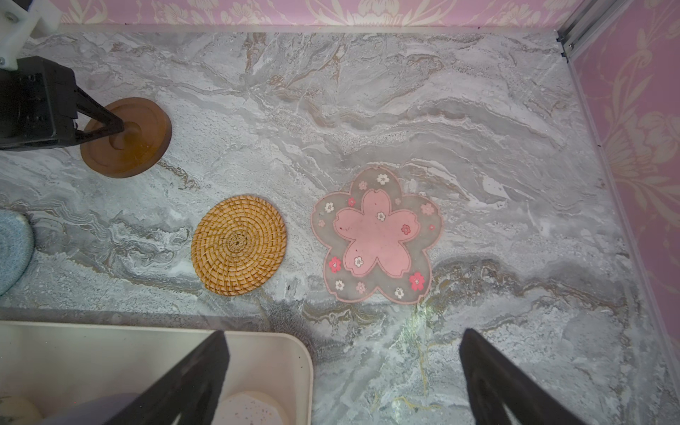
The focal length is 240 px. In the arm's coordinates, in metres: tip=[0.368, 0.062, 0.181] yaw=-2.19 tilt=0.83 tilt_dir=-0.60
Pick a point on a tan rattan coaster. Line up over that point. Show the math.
Tan rattan coaster: pixel (238, 244)
Where the gripper would land: (341, 319)
Gap right in the picture: about -0.117 m
Gap up in the picture: about 0.073 m
Picture right, in the arm's axes = (cos(yaw), sin(yaw)) = (cos(-2.19), sin(-2.19)) = (-0.580, -0.814)
Picture up, in the arm's axes = (-sin(yaw), cos(yaw)) = (0.814, -0.580)
Move = gap right * picture right + gap up * picture up = -0.117 * (-0.580, -0.814) + 0.073 * (0.814, -0.580) = (0.127, 0.053) m
New position = tip + move = (0.368, 0.062) + (0.127, 0.053) = (0.495, 0.115) m
Length of the move = sqrt(0.127^2 + 0.053^2) = 0.138 m
Lined up before moving (within 0.02 m)? 0.138 >= 0.02, so no
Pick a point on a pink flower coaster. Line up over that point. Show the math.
Pink flower coaster: pixel (377, 236)
Where the gripper would land: (341, 319)
Gap right in the picture: about 0.042 m
Gap up in the picture: about 0.083 m
Picture right, in the arm's axes = (cos(yaw), sin(yaw)) = (cos(-2.19), sin(-2.19)) = (-0.580, -0.814)
Picture up, in the arm's axes = (-sin(yaw), cos(yaw)) = (0.814, -0.580)
Move = gap right * picture right + gap up * picture up = 0.042 * (-0.580, -0.814) + 0.083 * (0.814, -0.580) = (0.043, -0.082) m
New position = tip + move = (0.368, 0.062) + (0.043, -0.082) = (0.411, -0.020) m
Length of the move = sqrt(0.043^2 + (-0.082)^2) = 0.093 m
Lined up before moving (within 0.02 m)? 0.093 >= 0.02, so no
